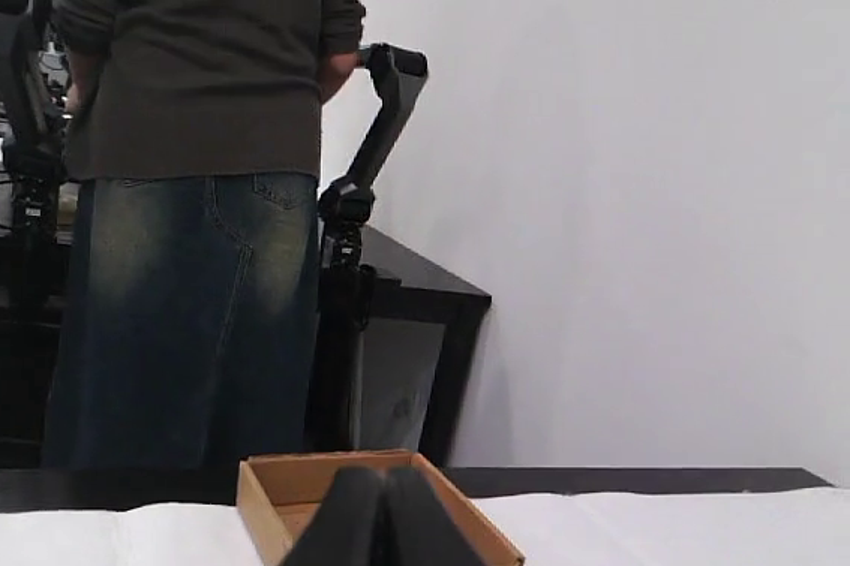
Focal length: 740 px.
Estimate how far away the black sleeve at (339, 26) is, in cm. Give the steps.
Physical size ≈ 6.4 cm
Edges: (321, 26), (362, 26)
Size in pixels = 362 - 321 = 41 px
Depth = focal length × physical size / size in pixels = 740 × 6.4 / 41 = 115.5 cm
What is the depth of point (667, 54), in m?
1.10
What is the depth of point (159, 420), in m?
1.06
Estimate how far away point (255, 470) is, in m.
0.55
